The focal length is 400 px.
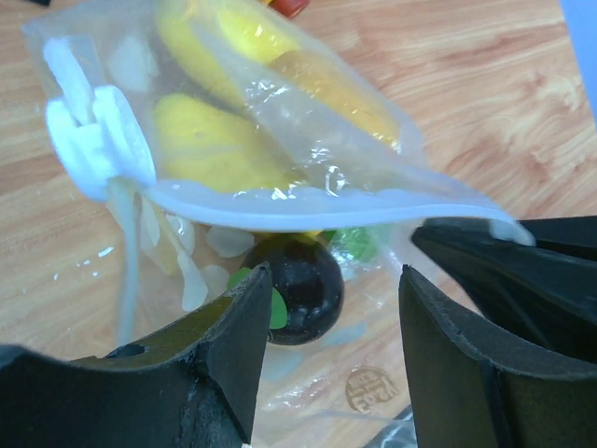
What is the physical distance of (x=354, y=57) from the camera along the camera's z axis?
0.326 m

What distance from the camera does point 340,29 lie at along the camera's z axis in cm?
32.3

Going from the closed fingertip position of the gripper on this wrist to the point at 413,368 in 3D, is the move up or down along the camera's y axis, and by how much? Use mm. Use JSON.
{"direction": "down", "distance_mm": 23}

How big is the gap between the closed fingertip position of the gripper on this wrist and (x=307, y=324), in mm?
77

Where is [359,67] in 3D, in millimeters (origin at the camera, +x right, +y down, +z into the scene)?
(50, -128, 327)

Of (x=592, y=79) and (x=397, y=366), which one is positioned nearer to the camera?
(x=397, y=366)

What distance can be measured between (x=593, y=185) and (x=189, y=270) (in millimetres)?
510

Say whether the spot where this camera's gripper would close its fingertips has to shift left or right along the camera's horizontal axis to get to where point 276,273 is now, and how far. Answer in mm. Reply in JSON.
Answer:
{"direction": "left", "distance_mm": 25}

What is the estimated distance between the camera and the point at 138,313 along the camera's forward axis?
0.243 m

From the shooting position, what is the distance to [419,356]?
0.352ft

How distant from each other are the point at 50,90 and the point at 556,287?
0.260 meters

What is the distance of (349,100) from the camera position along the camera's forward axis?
7.81 inches

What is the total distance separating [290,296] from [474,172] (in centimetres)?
26.1

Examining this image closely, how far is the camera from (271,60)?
198 millimetres

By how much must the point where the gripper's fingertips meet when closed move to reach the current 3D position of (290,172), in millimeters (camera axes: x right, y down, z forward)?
(-17, -42, 33)

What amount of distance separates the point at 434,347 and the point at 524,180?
39.9 centimetres

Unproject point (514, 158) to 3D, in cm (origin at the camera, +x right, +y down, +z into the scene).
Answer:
(23.2, -7.1, 41.2)

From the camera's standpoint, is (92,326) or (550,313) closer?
(550,313)

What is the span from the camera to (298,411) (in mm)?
282

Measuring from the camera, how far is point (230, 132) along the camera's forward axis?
0.201m

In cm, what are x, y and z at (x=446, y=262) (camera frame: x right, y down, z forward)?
(6.0, 1.6, 15.9)

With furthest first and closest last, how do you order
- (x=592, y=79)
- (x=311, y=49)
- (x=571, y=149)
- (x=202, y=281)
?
1. (x=592, y=79)
2. (x=571, y=149)
3. (x=202, y=281)
4. (x=311, y=49)

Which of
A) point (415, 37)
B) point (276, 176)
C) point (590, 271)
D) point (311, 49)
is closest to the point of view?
point (590, 271)

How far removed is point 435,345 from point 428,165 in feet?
0.944

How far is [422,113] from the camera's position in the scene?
1.166 ft

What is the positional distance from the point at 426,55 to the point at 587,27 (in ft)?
1.081

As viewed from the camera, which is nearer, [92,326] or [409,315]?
[409,315]
